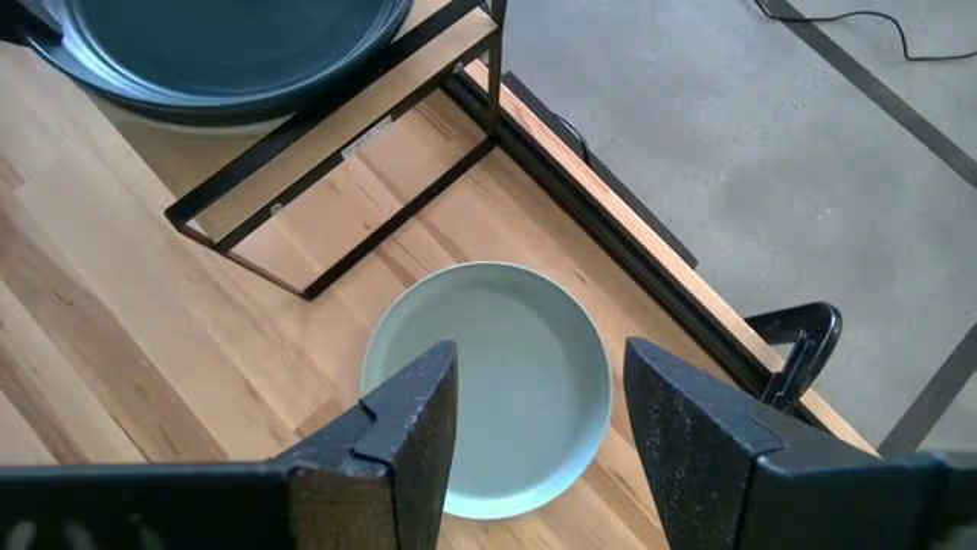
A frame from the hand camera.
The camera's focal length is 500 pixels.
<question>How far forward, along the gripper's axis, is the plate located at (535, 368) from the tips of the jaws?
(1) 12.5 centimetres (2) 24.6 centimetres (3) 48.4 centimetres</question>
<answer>2</answer>
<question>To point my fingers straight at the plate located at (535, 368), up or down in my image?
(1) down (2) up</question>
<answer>1</answer>
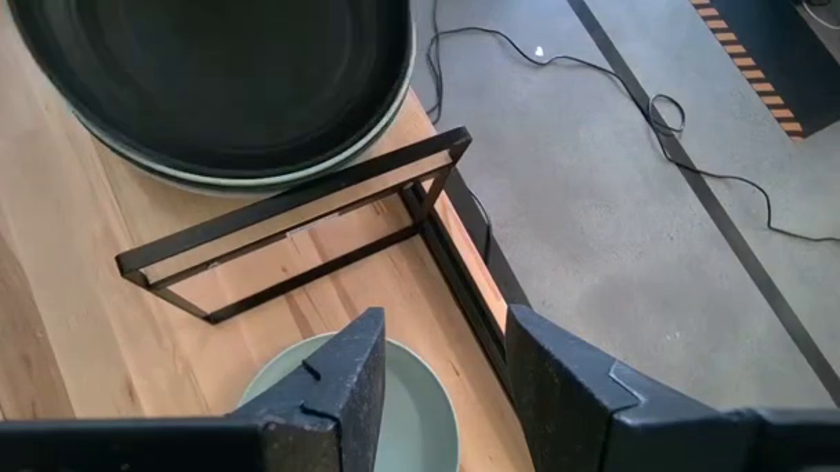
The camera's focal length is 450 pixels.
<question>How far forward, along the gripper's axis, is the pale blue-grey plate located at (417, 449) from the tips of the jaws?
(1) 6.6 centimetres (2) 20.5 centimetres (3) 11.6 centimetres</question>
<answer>2</answer>
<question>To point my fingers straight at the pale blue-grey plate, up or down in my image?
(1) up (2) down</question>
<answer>2</answer>
